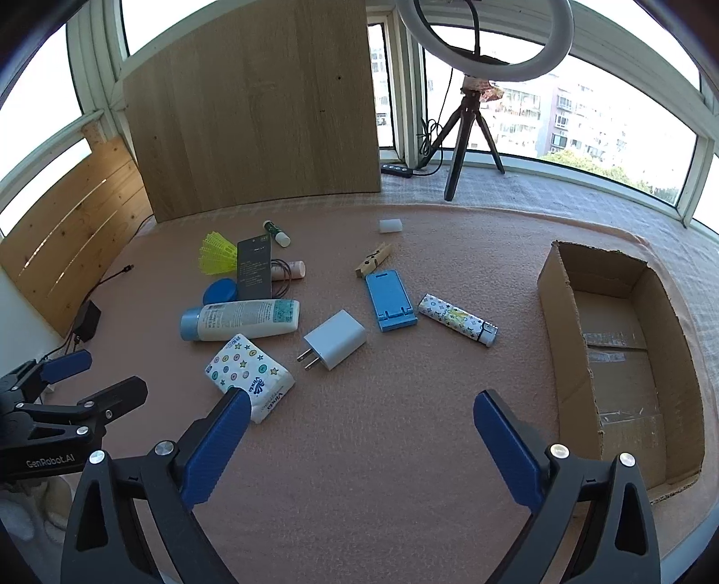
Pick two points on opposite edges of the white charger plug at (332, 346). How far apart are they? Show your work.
Real size ~ 3.8 cm
Edge pixels: (317, 327), (343, 359)
Size in the image = sqrt((343 - 317)**2 + (359 - 327)**2) = 41 px
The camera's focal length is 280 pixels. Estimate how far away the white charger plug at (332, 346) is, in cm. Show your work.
Depth = focal length * real size / size in the image = 280 * 3.8 / 41 = 26.0 cm
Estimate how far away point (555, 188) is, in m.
0.427
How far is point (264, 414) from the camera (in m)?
0.216
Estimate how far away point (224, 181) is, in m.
0.451
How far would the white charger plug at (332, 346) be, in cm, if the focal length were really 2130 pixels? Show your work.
Depth = focal length * real size / size in the image = 2130 * 3.8 / 41 = 197.4 cm
